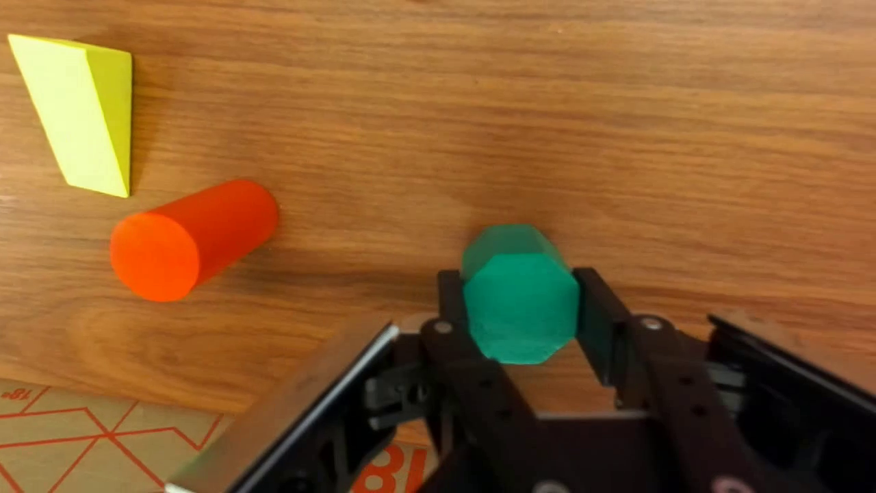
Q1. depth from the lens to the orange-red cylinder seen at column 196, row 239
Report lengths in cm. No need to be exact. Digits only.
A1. 16

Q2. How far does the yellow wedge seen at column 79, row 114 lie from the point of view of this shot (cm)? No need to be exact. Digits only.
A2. 20

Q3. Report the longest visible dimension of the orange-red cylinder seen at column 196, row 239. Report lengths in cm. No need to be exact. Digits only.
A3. 7

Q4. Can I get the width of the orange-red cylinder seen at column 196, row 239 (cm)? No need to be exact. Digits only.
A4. 3

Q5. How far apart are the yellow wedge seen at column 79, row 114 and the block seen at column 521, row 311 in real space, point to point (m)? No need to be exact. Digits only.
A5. 0.19

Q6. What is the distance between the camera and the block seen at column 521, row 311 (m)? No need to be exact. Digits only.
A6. 0.16

